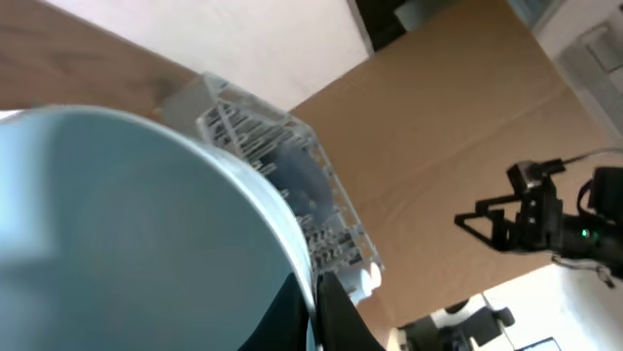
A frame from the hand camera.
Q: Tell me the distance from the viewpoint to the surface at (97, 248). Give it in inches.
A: roughly 5.1 inches
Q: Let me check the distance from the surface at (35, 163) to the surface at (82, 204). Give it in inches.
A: roughly 0.9 inches
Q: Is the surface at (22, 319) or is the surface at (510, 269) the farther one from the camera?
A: the surface at (510, 269)
